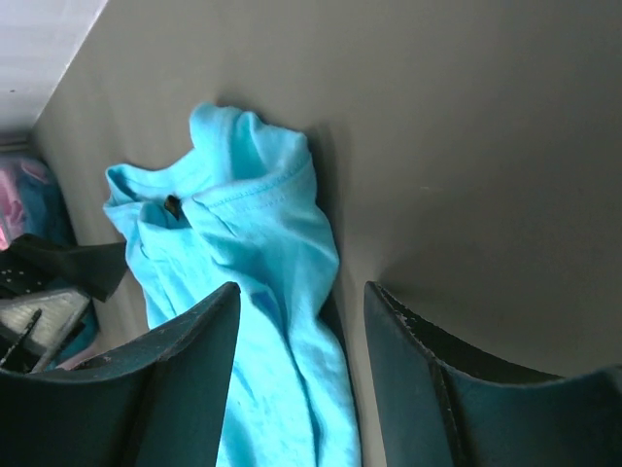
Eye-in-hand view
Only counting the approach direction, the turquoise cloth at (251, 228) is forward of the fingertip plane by 1.2 inches.
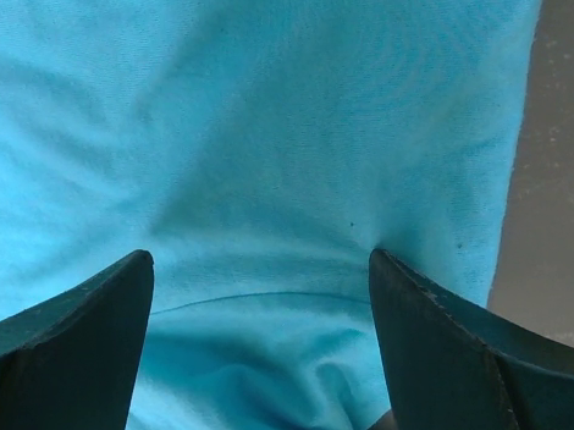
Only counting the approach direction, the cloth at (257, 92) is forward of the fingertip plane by 1.1 inches.
